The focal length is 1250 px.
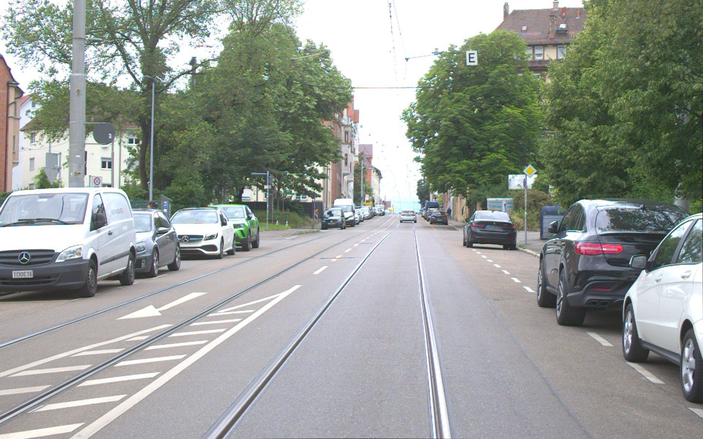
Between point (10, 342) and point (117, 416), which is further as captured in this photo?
point (10, 342)

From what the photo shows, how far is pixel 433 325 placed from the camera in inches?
613

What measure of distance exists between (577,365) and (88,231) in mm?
10618

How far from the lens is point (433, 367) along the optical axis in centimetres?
1168

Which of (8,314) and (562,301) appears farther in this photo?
(562,301)

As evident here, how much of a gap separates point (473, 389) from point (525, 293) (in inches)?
478

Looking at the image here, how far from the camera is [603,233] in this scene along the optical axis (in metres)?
15.8

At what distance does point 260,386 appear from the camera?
1023 centimetres

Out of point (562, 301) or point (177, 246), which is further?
point (177, 246)

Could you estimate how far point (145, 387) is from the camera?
1022 centimetres

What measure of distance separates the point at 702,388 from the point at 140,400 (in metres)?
4.62

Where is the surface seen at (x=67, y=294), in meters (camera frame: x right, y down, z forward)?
(-4.72, 1.33, 21.02)

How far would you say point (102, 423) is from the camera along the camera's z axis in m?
8.65

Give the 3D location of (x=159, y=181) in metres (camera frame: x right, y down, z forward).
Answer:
(-11.16, -1.96, 73.84)

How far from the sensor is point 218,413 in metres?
9.00

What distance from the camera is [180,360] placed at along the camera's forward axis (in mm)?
12045

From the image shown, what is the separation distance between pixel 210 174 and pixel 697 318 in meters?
60.1

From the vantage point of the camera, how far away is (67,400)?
965cm

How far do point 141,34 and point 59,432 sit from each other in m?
68.3

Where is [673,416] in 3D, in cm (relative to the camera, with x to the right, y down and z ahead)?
(249, 153, 963)

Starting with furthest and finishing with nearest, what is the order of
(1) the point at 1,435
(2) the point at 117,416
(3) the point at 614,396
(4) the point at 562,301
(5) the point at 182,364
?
1. (4) the point at 562,301
2. (5) the point at 182,364
3. (3) the point at 614,396
4. (2) the point at 117,416
5. (1) the point at 1,435

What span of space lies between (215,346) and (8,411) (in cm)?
414

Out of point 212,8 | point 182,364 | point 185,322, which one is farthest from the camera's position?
point 212,8
